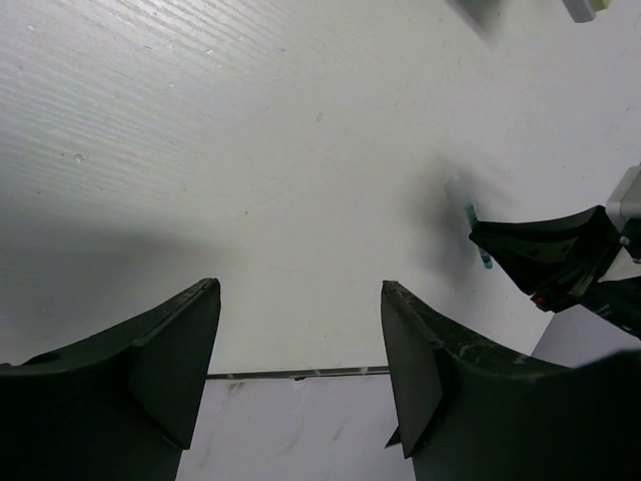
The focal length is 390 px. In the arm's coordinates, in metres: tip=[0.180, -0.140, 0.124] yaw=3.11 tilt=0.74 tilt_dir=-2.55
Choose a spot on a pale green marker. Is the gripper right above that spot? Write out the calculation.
Pale green marker: pixel (471, 210)
Going straight down, the gripper lands at: (189, 200)
Offset right in the picture ≈ 0.277 m
Offset up in the picture ≈ -0.071 m
Picture right, in the arm's axes = (cos(yaw), sin(yaw)) = (cos(3.11), sin(3.11)) = (-1.000, 0.032)
Picture up, in the arm's axes = (-sin(yaw), cos(yaw)) = (-0.032, -1.000)
Move = offset right × picture right + offset up × picture up = 0.277 × (-1.000, 0.032) + (-0.071) × (-0.032, -1.000) = (-0.275, 0.080) m
Target = tip + move = (0.180, -0.140) + (-0.275, 0.080) = (-0.095, -0.060) m
Distance to move = √((-0.275)² + 0.080²) = 0.286 m
Lined up (within 0.02 m)? 0.286 ≥ 0.02, so no
